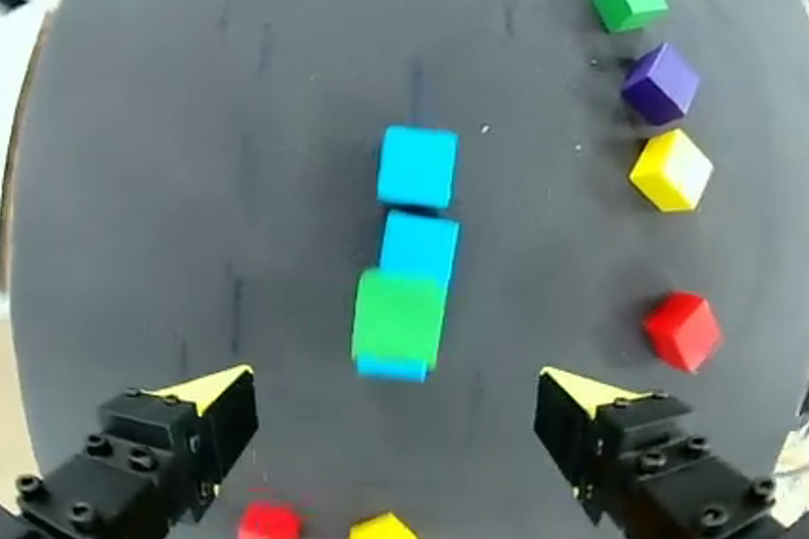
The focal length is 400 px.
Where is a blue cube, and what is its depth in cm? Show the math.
Position in the image: (416, 154)
Edge pixels: (413, 204), (421, 129)
Size in pixels = √((421 - 413)² + (204 - 129)²) = 75 px
Actual size ≈ 3.2 cm
Distance = focal length · actual size / size in pixels = 400 · 3.2 / 75 = 17.1 cm
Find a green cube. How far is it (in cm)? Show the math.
Position in the image: (399, 309)
Edge pixels: (356, 311), (441, 322)
Size in pixels = √((441 - 356)² + (322 - 311)²) = 86 px
Actual size ≈ 2.9 cm
Distance = focal length · actual size / size in pixels = 400 · 2.9 / 86 = 13.5 cm
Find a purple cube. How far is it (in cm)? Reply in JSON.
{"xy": [660, 87], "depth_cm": 15.8}
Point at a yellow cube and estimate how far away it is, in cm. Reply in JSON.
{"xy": [671, 173], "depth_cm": 15.8}
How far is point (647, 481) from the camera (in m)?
0.047
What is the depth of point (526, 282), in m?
0.190
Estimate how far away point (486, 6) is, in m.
0.190
